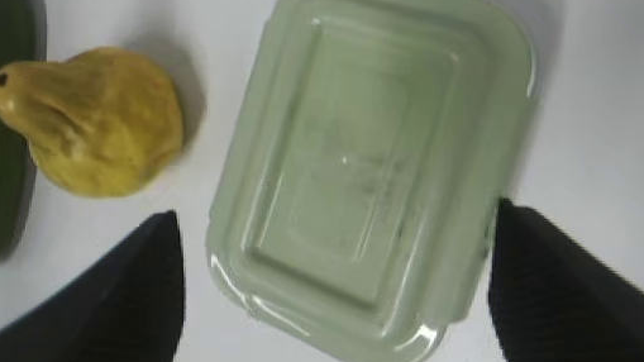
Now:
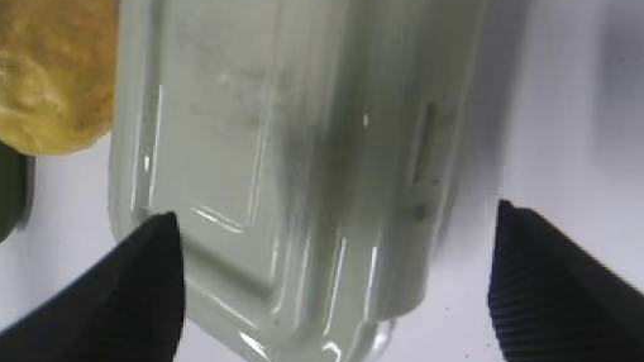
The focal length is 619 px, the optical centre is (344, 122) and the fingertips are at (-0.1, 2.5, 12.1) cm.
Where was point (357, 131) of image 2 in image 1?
[455, 201]
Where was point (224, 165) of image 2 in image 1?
[338, 218]
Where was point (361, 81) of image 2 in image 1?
[460, 171]
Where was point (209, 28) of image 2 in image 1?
[338, 126]
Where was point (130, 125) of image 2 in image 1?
[250, 186]
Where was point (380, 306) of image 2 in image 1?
[454, 313]
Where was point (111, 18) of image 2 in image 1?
[171, 88]
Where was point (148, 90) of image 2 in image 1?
[274, 162]
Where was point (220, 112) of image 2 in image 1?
[339, 181]
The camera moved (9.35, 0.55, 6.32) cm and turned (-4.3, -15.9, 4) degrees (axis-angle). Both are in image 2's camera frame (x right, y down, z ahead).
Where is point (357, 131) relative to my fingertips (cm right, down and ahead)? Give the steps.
In image 1: (455, 201)
Lens distortion: small
Without the rotation = (455, 201) rotated by (4.3, 15.9, -4) degrees = (650, 144)
Parallax in x = 650 - 357 = 293 px
Pixels from centre = 650 - 344 = 306 px
Depth = (focal length × move right - pixels from centre × move ahead) / parallax = (619 × 9.35 - 306 × 6.32) / 293 = (5787.65 - 1933.92) / 293 = 3853.73 / 293 = 13.2 cm
Right of the camera = (x - centre x) × depth / focal length = (357 - 344) × 13.2 / 619 = 0.3 cm
Down from the camera = (y - centre y) × depth / focal length = (131 - 122) × 13.2 / 619 = 0.2 cm
Offset = (right, down, depth) - fingertips = (0.3, 0.2, 13.2) - (-0.1, 2.5, 12.1) = (0.4, -2.3, 1.1) cm
Between the fingers? no
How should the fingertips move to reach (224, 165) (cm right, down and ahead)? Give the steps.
In image 1: (338, 218)
Lens distortion: small
Without the rotation = (338, 218) rotated by (4.3, 15.9, -4) degrees = (518, 167)
Parallax in x = 518 - 224 = 294 px
Pixels from centre = 518 - 344 = 174 px
Depth = (focal length × move right - pixels from centre × move ahead) / parallax = (619 × 9.35 - 174 × 6.32) / 294 = (5787.65 - 1099.68) / 294 = 4687.97 / 294 = 15.9 cm
Right of the camera = (x - centre x) × depth / focal length = (224 - 344) × 15.9 / 619 = -3.1 cm
Down from the camera = (y - centre y) × depth / focal length = (165 - 122) × 15.9 / 619 = 1.1 cm
Offset = (right, down, depth) - fingertips = (-3.1, 1.1, 15.9) - (-0.1, 2.5, 12.1) = (-3.0, -1.4, 3.8) cm
Between the fingers? no
